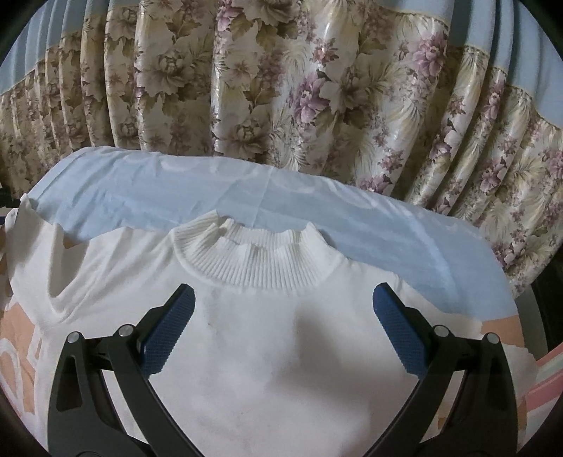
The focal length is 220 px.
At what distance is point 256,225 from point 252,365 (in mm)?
159

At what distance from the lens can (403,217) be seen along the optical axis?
314 mm

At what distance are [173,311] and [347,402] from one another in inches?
6.02

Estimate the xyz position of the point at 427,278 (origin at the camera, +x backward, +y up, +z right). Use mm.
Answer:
(-233, -71, 190)

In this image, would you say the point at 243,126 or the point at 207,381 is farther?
the point at 243,126

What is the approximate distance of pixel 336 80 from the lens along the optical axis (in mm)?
352

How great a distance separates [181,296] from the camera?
9.2cm

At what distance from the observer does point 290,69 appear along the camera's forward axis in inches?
16.47

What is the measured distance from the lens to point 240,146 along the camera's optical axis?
22.12 inches

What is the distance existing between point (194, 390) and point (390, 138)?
0.540 m

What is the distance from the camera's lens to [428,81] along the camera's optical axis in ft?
0.963

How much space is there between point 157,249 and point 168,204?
8.4 cm

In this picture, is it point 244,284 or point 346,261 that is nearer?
point 244,284

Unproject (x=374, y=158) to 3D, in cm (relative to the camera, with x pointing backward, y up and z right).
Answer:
(-48.1, 16.4, 22.7)

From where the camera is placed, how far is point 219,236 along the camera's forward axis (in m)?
0.232

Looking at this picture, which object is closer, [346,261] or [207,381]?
[207,381]

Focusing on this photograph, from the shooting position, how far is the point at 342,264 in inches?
8.56

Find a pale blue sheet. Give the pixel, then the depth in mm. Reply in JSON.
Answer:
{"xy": [158, 186], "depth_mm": 283}

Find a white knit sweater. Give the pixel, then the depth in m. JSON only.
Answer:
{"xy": [274, 369], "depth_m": 0.142}
